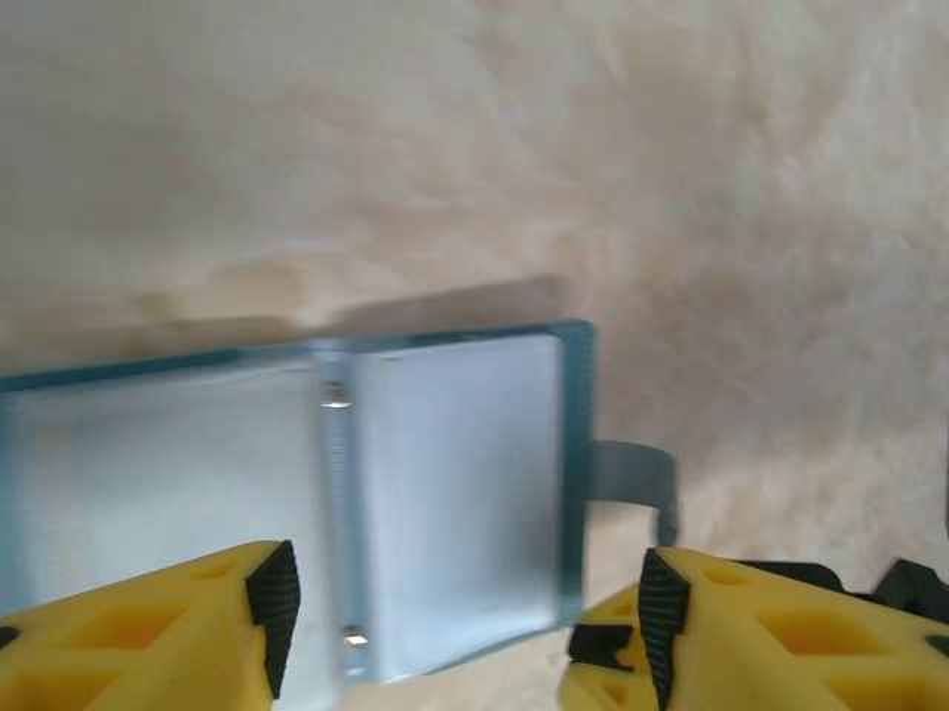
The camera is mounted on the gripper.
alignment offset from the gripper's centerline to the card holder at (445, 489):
left by 0.7 centimetres, down by 3.3 centimetres
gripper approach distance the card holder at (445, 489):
6.2 centimetres
